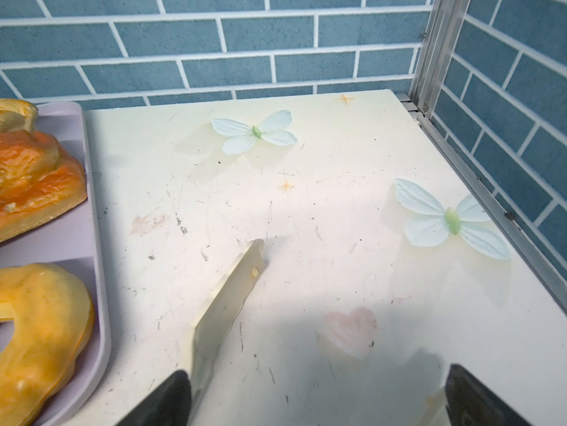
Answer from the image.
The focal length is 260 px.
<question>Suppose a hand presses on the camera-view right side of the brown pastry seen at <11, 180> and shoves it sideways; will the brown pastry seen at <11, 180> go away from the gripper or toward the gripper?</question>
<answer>away from the gripper</answer>
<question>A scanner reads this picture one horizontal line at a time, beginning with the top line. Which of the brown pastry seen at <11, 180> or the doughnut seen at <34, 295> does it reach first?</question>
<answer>the brown pastry</answer>
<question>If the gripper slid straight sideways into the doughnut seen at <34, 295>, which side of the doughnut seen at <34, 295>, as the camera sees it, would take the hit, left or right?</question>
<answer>right</answer>
